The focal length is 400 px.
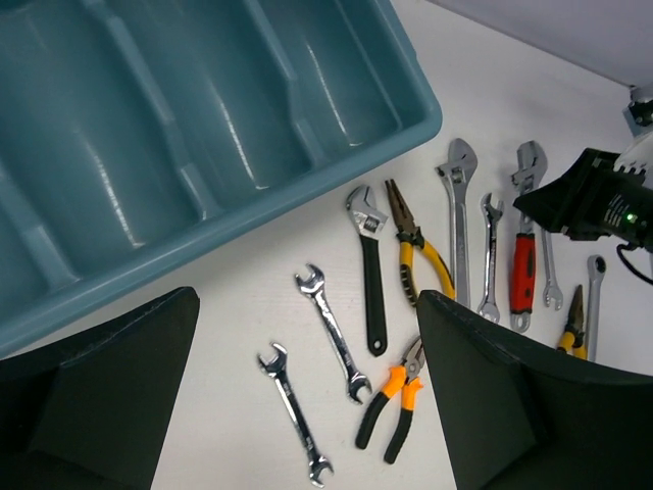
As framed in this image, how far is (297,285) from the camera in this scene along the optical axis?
41.2 cm

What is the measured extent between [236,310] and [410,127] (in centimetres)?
25.0

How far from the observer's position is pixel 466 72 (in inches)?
22.20

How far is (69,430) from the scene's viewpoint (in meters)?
0.07

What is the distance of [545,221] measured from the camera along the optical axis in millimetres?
473

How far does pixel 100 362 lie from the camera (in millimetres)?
85

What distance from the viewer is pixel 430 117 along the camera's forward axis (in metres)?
0.40

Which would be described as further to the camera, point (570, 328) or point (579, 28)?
point (579, 28)

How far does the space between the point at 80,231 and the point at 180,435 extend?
0.19 meters

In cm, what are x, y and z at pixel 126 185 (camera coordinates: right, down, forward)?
(-17.0, -5.7, 34.2)

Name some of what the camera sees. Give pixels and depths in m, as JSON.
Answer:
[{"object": "black-handled wrench", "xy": [373, 286], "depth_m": 0.441}, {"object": "orange pliers", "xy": [394, 381], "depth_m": 0.429}, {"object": "tray", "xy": [305, 196], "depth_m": 0.329}]

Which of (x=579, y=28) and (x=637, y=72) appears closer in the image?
(x=579, y=28)

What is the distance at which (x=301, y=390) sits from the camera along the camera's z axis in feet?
1.30

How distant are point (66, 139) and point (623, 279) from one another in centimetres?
78.2

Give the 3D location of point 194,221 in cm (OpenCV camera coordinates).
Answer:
(-11.0, -2.6, 34.1)

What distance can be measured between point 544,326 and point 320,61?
0.46m

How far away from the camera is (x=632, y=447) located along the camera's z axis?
0.05 m

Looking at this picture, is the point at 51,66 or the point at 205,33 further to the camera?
the point at 205,33
